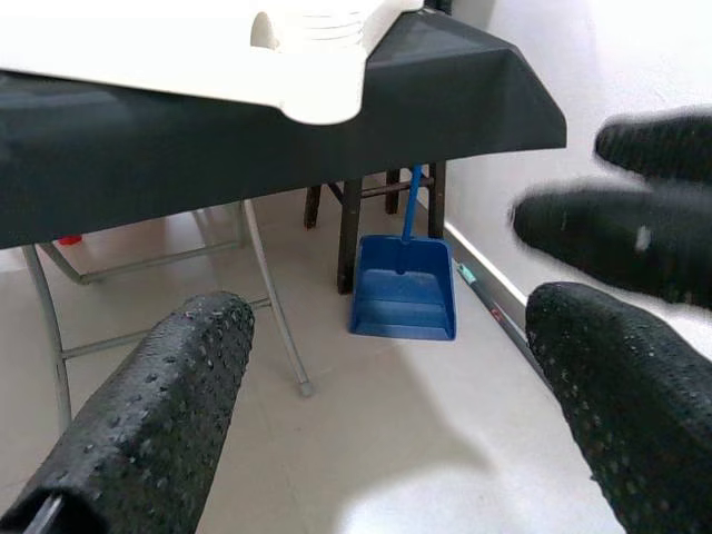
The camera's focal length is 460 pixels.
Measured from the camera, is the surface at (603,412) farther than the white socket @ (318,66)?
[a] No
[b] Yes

[a] No

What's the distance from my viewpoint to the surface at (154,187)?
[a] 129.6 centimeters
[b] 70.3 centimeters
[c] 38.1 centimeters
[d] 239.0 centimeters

[c] 38.1 centimeters

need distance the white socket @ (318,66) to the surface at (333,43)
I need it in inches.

0.6 inches

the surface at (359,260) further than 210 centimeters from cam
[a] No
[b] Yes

[a] No

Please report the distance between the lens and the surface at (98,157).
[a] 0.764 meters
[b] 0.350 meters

[b] 0.350 meters

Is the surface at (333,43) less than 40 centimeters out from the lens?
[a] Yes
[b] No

[a] Yes

